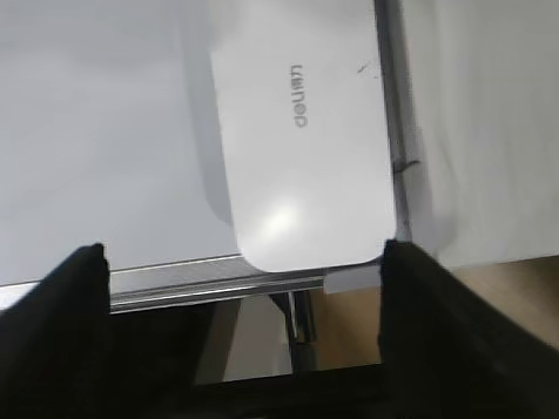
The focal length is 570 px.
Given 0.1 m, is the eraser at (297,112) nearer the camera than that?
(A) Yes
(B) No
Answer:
B
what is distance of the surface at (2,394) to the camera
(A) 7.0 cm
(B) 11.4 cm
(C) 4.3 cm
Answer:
A
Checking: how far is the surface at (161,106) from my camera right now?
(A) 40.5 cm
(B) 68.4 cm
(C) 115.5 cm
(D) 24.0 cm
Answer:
D
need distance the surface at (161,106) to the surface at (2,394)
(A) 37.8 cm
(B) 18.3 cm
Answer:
B
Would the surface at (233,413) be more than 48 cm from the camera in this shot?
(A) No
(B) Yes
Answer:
A
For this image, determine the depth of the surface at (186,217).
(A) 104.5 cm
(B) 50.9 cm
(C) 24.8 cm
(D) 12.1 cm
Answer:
C
